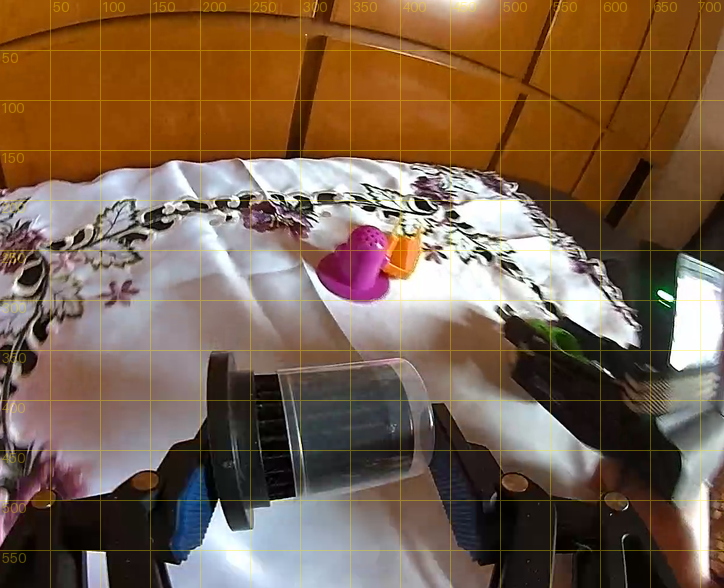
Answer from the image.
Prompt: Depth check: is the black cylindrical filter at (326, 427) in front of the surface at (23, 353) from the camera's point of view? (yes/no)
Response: Yes.

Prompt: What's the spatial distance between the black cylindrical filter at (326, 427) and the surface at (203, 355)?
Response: 123 millimeters.

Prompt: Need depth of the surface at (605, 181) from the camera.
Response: 904 millimeters.

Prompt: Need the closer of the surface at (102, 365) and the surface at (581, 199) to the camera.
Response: The surface at (102, 365).

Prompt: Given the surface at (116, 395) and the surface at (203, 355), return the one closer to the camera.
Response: The surface at (116, 395).

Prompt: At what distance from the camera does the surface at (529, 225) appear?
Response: 457 millimeters.

